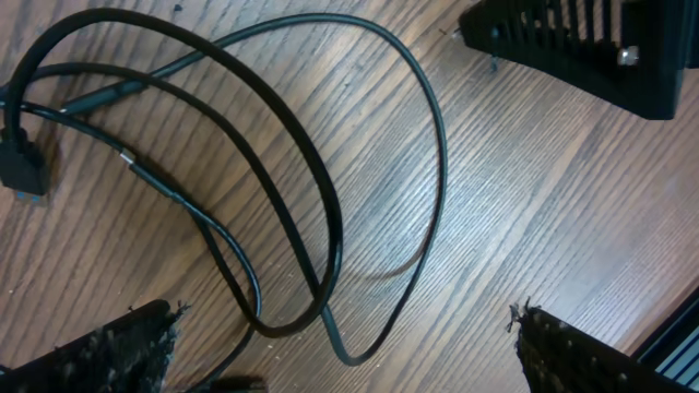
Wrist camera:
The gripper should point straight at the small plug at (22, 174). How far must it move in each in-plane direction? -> Left: 6.0 inches; up: 0.4 inches
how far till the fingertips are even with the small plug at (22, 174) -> 3.2 inches
